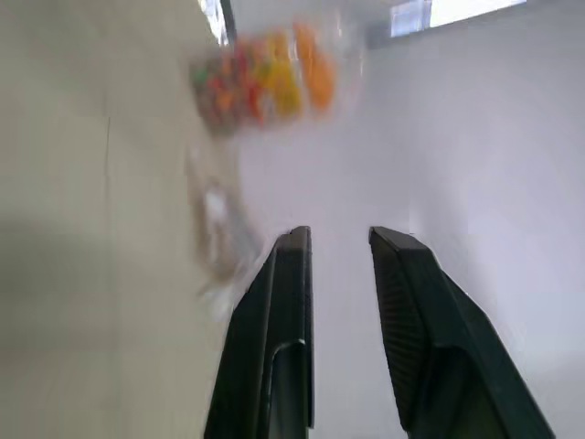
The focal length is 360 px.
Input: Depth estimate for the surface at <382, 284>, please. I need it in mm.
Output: Its depth is about 82 mm.
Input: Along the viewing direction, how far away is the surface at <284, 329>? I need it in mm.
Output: I'd say 62 mm.
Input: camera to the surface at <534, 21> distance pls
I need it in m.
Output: About 0.832 m from the camera.
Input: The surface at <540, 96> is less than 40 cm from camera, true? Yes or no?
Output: no
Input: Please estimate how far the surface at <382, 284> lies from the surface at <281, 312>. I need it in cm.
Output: Straight line: 2.9 cm.
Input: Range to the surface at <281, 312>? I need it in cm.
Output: Around 6.4 cm.
